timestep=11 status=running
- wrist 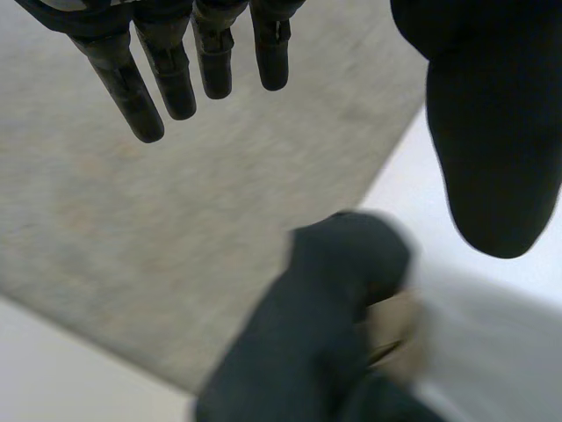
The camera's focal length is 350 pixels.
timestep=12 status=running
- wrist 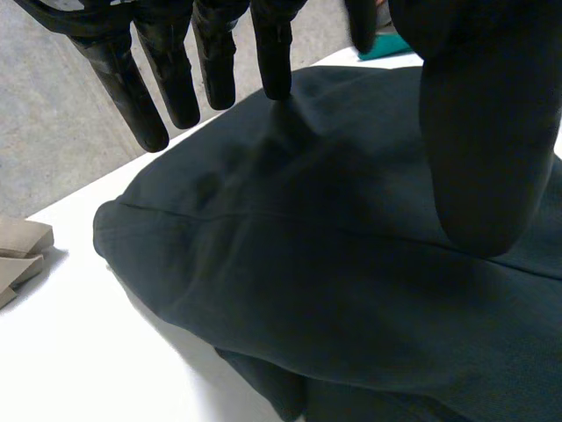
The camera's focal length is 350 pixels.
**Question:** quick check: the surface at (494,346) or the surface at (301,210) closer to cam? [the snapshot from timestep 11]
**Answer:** The surface at (494,346).

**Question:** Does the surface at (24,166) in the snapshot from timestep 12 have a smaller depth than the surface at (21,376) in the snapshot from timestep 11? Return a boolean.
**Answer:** False

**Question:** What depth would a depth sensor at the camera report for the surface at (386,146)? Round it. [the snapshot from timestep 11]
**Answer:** 0.65 m.

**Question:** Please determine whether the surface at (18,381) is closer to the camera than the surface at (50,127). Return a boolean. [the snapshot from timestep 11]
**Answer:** True

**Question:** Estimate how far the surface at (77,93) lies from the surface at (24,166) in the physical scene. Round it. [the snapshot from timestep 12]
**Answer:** 0.17 m.

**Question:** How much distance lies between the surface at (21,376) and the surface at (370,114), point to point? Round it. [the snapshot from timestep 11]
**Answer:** 0.70 m.

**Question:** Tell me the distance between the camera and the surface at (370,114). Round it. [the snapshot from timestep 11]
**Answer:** 0.64 m.

